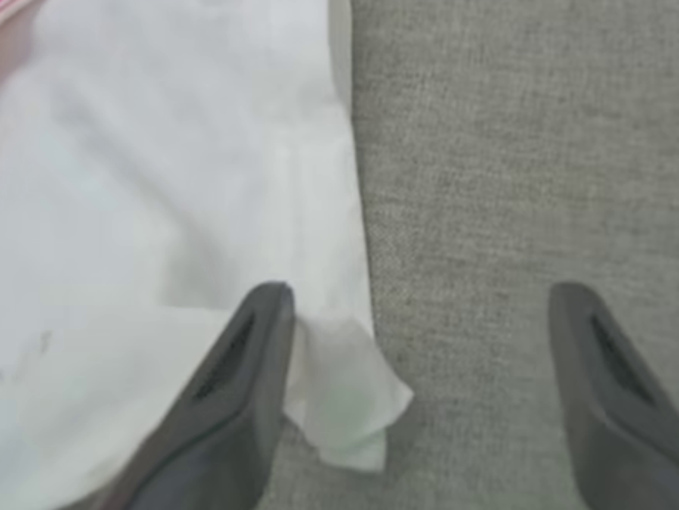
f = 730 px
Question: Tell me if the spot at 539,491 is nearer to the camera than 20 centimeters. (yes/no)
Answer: Yes

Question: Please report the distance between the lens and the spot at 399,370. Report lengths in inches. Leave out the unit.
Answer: 5.2

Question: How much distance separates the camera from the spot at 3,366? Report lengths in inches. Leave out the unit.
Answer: 5.3

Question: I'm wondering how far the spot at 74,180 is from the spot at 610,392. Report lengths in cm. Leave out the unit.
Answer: 11.0

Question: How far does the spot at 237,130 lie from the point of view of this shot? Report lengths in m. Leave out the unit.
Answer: 0.151

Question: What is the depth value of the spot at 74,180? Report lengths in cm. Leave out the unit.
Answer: 14.7

